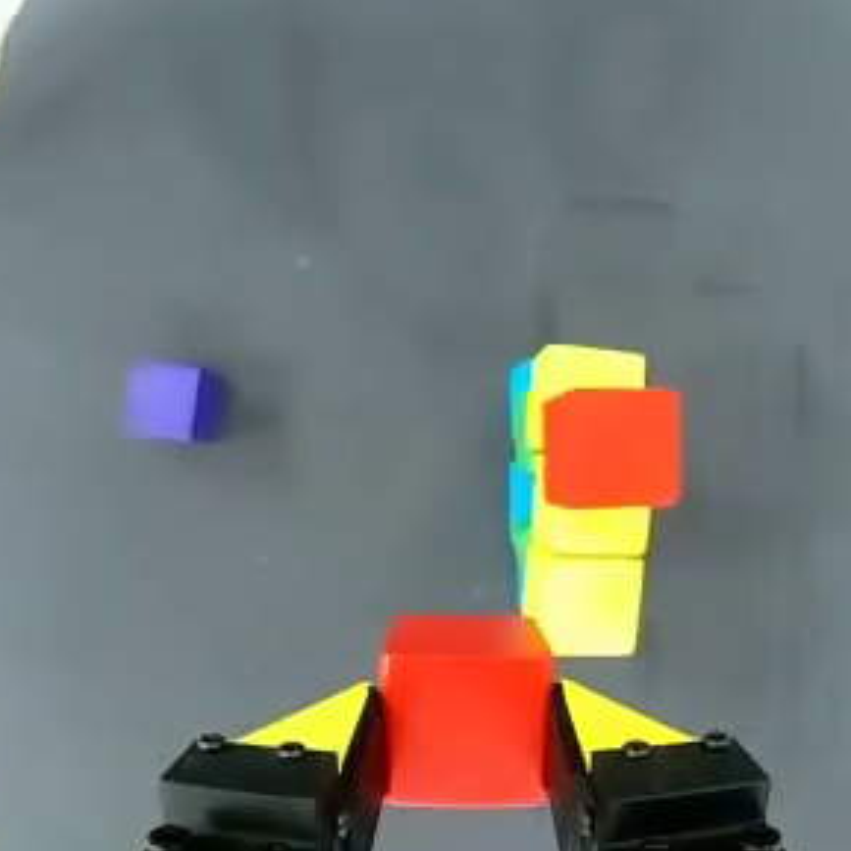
Operator: Determine the physical width of the placed red cube @ <613, 446>.
Robot: ~3.6 centimeters.
Operator: Next, the distance between the held red cube @ <463, 678> and the placed red cube @ <613, 446>.
Robot: ~7.4 centimeters.
